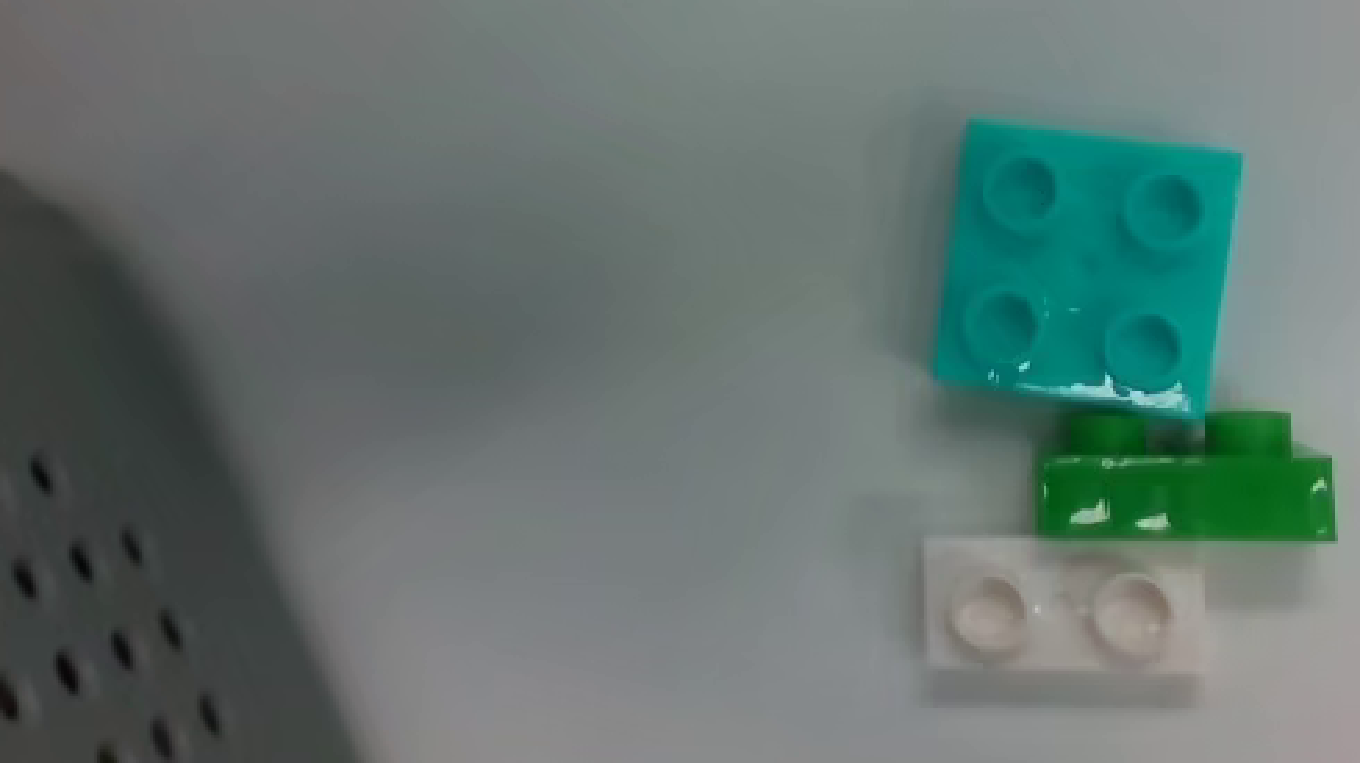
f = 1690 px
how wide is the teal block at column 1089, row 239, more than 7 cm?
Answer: nope
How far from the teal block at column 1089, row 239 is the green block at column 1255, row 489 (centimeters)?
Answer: Best guess: 3.2 cm.
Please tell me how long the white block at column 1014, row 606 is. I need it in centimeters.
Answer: 3.0 cm end to end.
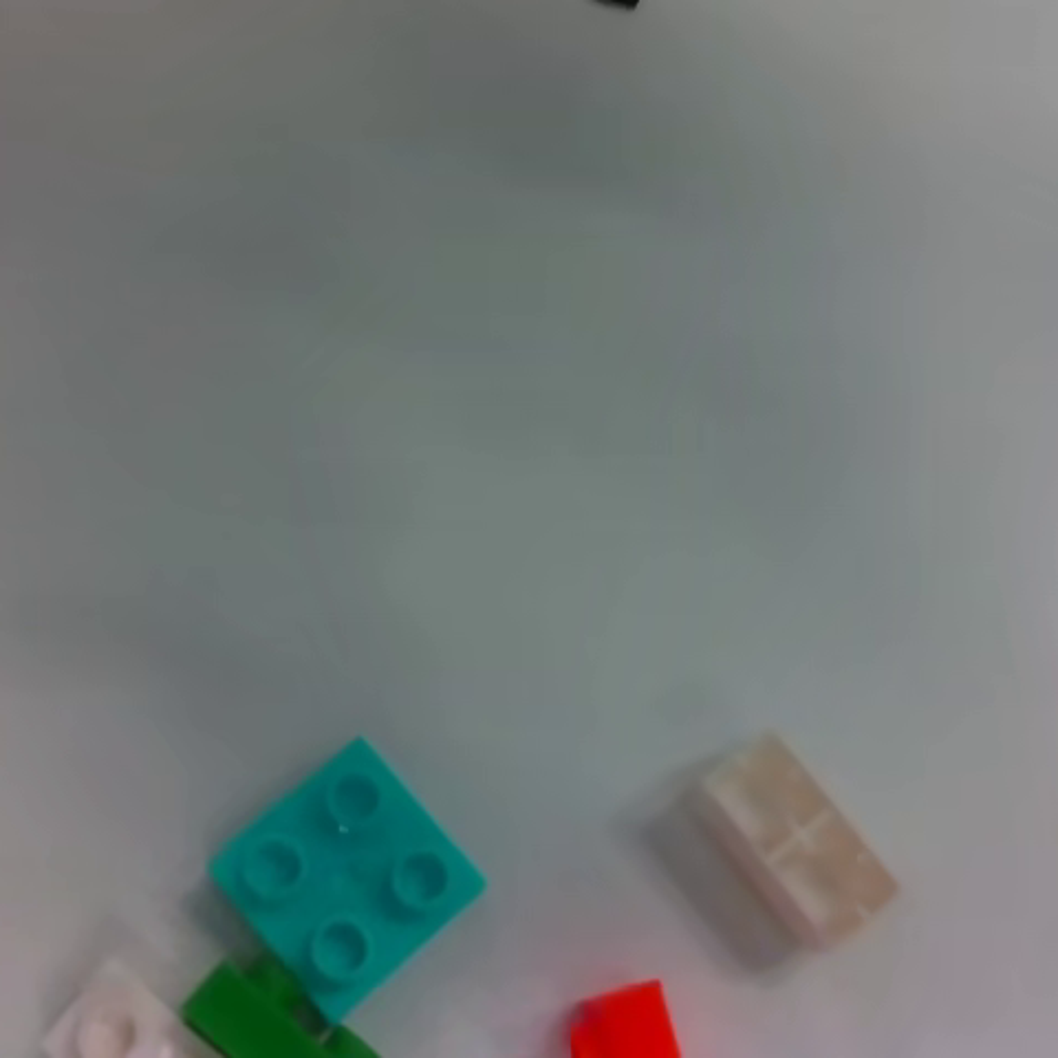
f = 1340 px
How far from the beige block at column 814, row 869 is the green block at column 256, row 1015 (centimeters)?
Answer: Best guess: 8.6 cm.
